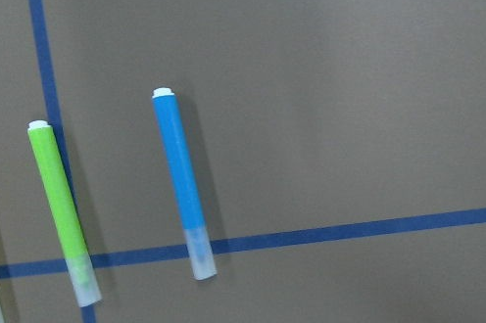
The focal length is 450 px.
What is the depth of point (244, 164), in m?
0.321
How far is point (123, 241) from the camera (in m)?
0.329
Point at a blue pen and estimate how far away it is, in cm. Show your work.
Pixel: (165, 101)
Opposite edges: (161, 87), (206, 277)
Apparent span = sqrt((206 - 161)^2 + (277 - 87)^2) = 195 px
Physical span: about 13.6 cm
Distance from the camera = focal length * physical span / apparent span = 450 * 13.6 / 195 = 31.4 cm
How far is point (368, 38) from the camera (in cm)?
31.3
